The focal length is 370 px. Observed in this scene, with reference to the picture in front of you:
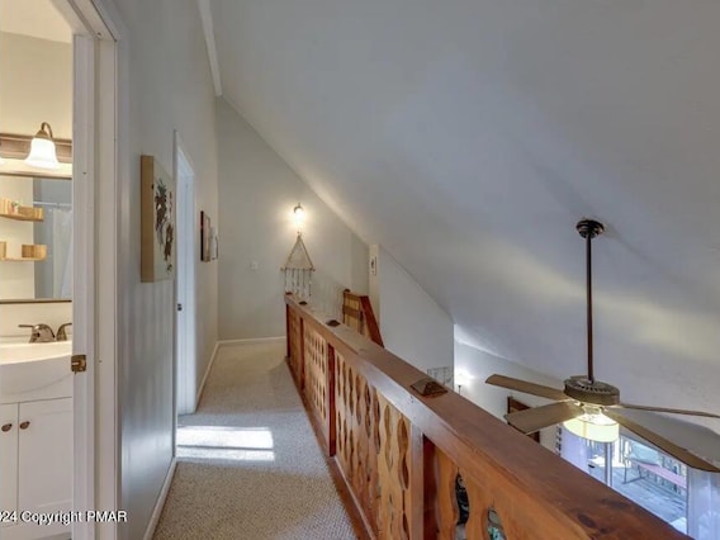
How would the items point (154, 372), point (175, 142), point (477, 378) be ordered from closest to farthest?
point (154, 372), point (175, 142), point (477, 378)

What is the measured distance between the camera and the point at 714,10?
895mm

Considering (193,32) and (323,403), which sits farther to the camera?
(193,32)

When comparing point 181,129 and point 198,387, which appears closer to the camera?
point 181,129

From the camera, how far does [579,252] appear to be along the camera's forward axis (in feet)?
6.89

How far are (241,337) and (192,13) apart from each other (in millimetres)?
4148

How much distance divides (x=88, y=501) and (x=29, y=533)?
785 millimetres

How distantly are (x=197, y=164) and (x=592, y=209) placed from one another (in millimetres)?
3237

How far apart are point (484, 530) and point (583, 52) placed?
57.1 inches

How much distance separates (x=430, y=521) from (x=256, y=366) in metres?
3.67

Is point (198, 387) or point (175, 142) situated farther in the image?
point (198, 387)

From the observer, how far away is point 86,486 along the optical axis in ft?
4.08

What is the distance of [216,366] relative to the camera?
4405mm

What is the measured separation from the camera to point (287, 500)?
1877 millimetres

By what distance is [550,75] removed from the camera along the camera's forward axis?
53.5 inches

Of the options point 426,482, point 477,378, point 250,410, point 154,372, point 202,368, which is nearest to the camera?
point 426,482

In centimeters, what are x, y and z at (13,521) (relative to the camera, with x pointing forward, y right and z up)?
(157, -142, -103)

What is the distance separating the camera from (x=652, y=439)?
5.25 feet

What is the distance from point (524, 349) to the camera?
398 cm

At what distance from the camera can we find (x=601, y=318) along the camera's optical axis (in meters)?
2.51

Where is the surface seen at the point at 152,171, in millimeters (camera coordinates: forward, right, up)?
(1611, -882, 420)

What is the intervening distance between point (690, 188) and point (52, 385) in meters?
2.73

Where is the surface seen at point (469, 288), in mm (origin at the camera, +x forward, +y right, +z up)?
(3834, 1171, -196)
